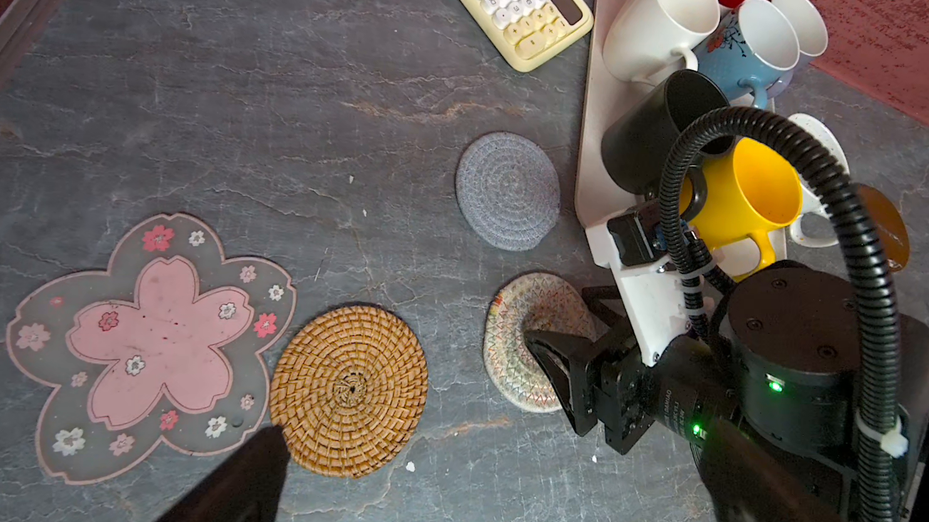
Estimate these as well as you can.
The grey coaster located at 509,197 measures 105 mm across.
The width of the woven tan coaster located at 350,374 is 107 mm.
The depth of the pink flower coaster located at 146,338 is 277 mm.
